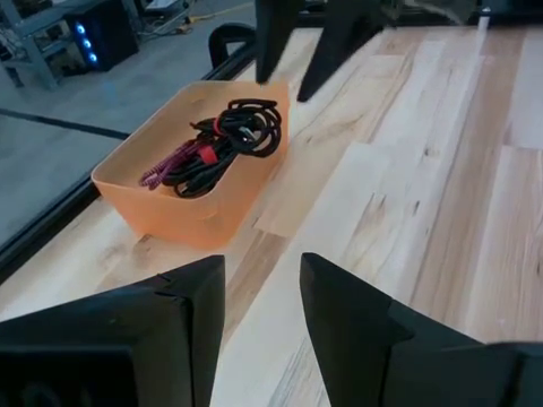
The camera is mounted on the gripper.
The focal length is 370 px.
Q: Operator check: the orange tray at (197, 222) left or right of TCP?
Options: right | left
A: left
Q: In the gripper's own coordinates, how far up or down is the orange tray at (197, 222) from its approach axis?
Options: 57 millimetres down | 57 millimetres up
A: 57 millimetres down
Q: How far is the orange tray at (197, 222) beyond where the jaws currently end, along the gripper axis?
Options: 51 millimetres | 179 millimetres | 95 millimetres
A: 179 millimetres
